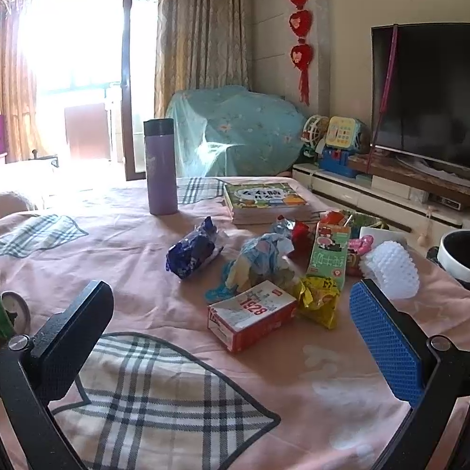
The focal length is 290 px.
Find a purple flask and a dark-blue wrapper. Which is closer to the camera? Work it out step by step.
Purple flask: pixel (161, 167), depth ≈ 55.6 cm
Dark-blue wrapper: pixel (193, 253), depth ≈ 36.2 cm
Depths: 36.2 < 55.6
Answer: dark-blue wrapper
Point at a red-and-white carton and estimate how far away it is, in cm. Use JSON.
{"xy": [252, 315], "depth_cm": 26.0}
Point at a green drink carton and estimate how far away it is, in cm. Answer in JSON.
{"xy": [329, 255], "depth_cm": 34.3}
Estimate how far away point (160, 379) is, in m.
0.21
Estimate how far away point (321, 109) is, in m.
1.92
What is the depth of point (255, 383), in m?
0.21
